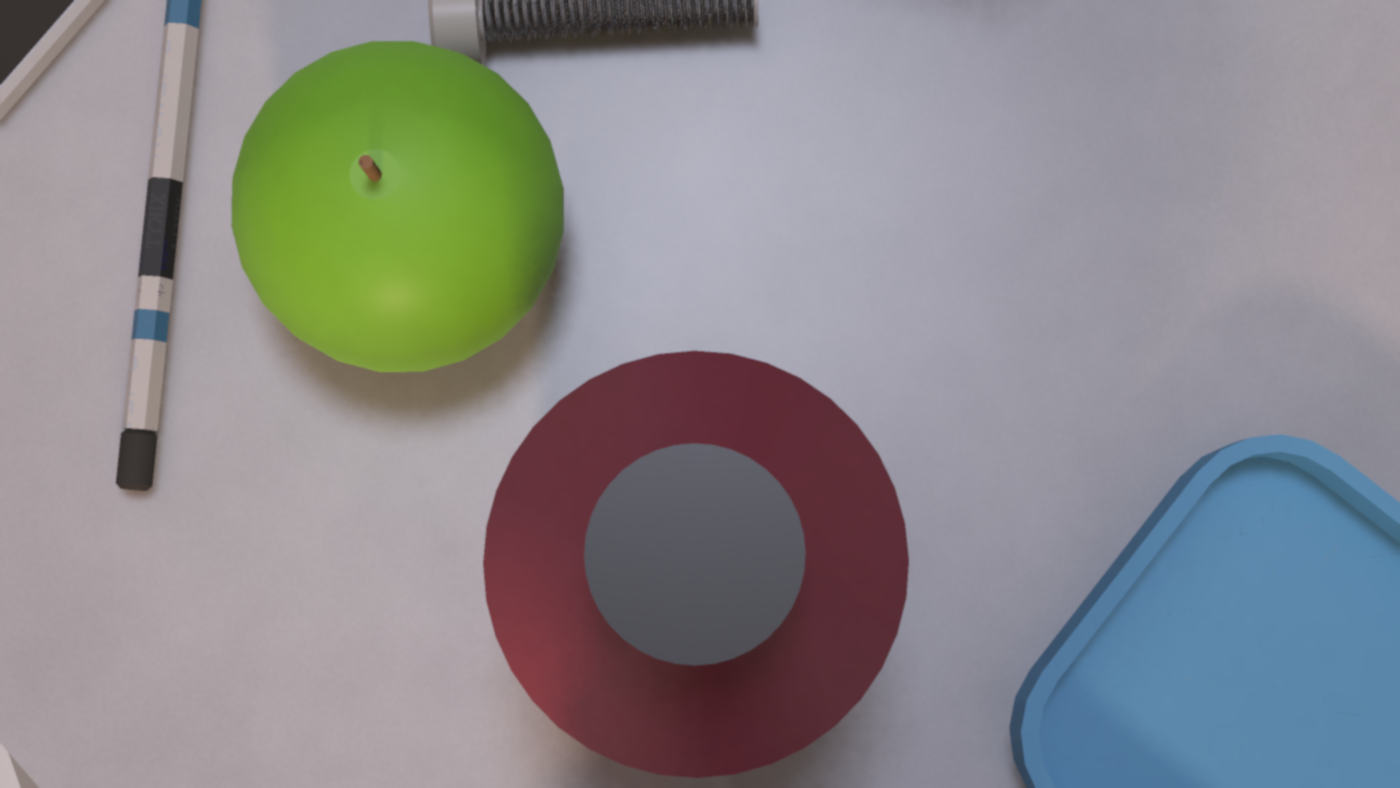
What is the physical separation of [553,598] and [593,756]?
115 mm

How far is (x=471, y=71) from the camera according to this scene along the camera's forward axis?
14.84 inches

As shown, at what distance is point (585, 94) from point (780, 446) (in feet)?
0.47

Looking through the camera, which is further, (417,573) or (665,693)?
(417,573)

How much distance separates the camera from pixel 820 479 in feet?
0.99

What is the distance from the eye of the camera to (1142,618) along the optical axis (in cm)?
40.7

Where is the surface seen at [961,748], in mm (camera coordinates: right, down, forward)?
(53, 71, 408)

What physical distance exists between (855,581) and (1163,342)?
139mm

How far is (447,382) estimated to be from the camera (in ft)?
1.36

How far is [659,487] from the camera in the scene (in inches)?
10.85

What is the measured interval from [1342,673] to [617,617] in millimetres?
194

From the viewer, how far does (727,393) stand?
0.31 m

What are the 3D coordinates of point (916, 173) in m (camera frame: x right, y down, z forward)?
(0.045, -0.046, 0.420)

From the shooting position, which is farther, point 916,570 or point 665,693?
point 916,570

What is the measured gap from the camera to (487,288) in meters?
0.37

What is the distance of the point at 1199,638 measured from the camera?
407mm

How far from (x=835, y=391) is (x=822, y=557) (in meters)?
0.12

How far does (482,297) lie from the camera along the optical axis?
0.37 meters

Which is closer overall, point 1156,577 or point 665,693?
point 665,693

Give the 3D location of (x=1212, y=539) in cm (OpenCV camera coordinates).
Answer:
(10.3, 2.9, 40.9)

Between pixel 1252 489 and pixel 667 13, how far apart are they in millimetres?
153
